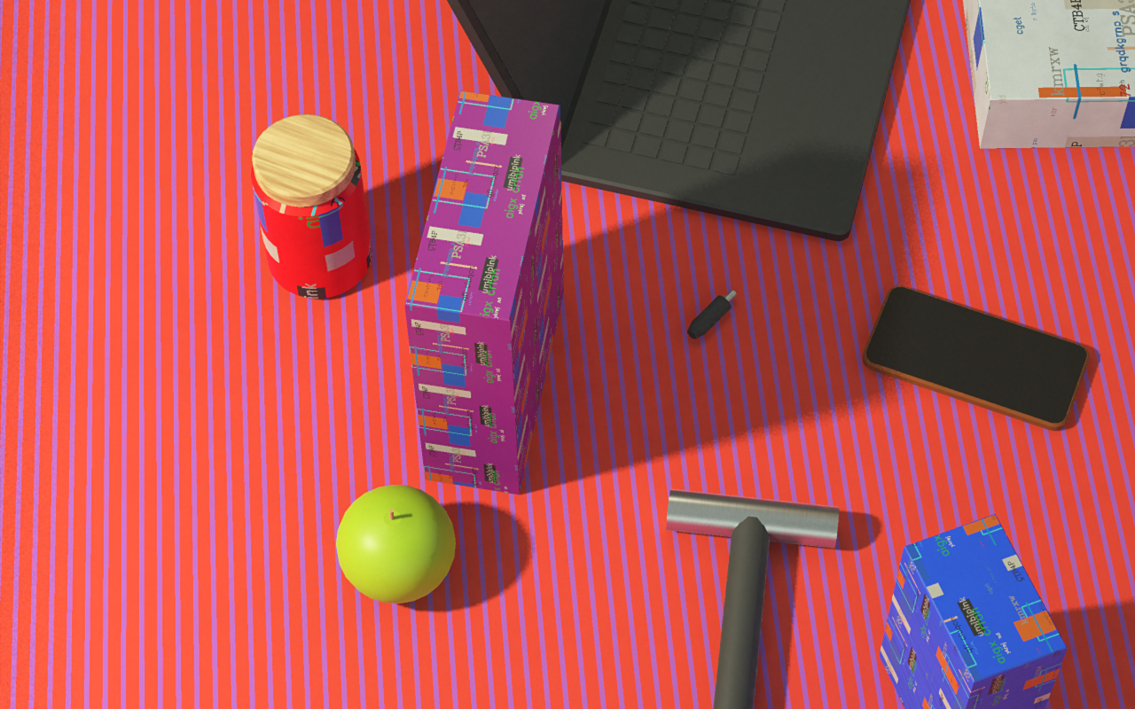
> Give the depth of the jar at pixel (x=311, y=206) relative to the camera.
1) 1.7 meters
2) 0.8 meters
3) 7.7 meters
4) 3.6 meters
1
> From this vantage point, how far off is the phone at pixel (x=976, y=357)?
1) 2.9 meters
2) 1.0 meters
3) 1.7 meters
3
> depth of point (x=505, y=89)
1) 1.7 meters
2) 2.7 meters
3) 1.1 meters
4) 0.7 meters
1
